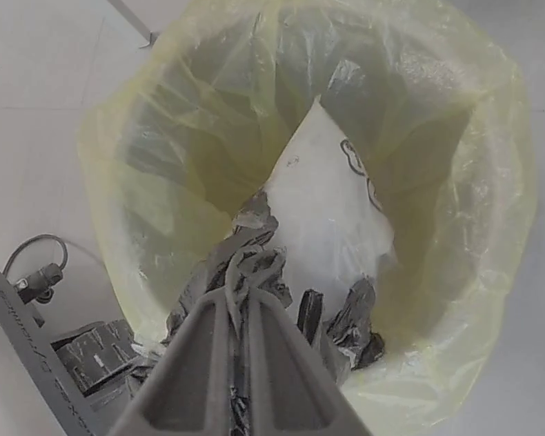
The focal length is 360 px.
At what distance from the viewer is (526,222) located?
0.166 m

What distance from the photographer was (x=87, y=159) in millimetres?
218

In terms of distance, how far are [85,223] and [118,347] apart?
0.204 metres

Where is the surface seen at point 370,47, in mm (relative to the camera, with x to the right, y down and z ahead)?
(63, -101, 200)

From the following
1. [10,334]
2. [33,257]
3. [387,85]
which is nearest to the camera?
[387,85]

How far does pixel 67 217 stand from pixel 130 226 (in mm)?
368

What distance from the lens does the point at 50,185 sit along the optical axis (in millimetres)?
507

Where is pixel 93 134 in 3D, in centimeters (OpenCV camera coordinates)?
(-12.1, -5.2, 22.0)

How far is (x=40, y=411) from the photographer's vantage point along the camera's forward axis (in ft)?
0.795

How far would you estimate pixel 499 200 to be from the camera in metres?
0.168

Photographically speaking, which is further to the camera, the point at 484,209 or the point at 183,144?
the point at 183,144

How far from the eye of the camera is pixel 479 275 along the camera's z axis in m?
0.169

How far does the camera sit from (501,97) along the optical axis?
0.164m

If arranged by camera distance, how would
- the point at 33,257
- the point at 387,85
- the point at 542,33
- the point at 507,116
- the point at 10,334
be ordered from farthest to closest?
the point at 33,257 → the point at 542,33 → the point at 10,334 → the point at 387,85 → the point at 507,116

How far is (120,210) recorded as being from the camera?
0.204 metres

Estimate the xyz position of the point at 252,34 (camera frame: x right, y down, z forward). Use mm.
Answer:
(-11, -112, 202)

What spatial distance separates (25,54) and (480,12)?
79.1 centimetres

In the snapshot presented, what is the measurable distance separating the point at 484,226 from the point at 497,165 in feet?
0.101

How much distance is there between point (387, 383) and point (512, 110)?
150 millimetres

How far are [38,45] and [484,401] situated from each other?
2.906 ft

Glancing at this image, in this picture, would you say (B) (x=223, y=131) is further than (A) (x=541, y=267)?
No

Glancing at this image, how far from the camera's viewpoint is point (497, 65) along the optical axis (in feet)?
0.530

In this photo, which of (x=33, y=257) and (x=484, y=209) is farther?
(x=33, y=257)
